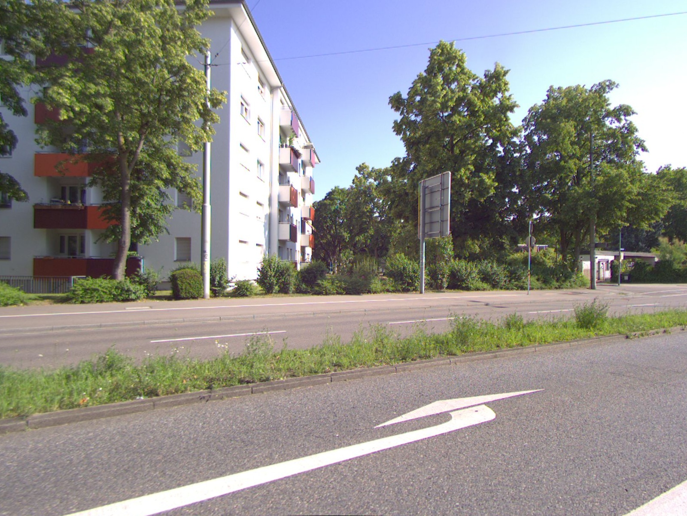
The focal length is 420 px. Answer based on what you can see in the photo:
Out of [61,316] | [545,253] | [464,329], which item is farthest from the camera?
[545,253]

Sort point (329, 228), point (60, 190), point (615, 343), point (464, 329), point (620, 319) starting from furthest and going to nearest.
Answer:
point (329, 228)
point (60, 190)
point (620, 319)
point (615, 343)
point (464, 329)

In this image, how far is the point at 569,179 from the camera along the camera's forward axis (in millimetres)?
32030

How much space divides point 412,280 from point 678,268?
35413mm

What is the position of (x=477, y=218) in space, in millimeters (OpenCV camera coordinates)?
(10331, -2903, 32852)

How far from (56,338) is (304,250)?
40477 mm

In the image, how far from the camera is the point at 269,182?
30343 millimetres

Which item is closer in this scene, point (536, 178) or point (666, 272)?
point (536, 178)

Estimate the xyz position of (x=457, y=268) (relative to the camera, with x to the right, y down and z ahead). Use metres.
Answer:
(6.70, 0.60, 24.90)

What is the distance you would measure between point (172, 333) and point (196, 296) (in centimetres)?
807

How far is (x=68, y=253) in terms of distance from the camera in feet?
71.9

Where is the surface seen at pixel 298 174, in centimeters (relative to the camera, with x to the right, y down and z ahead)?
(-439, -770, 4064)

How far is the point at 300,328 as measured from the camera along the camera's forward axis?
963cm

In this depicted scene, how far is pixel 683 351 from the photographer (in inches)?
285

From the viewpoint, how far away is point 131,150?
1540 centimetres

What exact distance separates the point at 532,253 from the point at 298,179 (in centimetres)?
2870

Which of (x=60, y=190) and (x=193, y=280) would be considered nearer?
(x=193, y=280)

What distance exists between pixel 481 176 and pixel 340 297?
1609 centimetres

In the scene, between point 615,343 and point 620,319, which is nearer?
point 615,343

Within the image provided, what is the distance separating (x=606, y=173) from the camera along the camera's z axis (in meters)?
28.0

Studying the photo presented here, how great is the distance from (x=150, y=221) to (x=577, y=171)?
1162 inches

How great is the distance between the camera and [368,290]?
68.5 ft

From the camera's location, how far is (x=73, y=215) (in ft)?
71.5
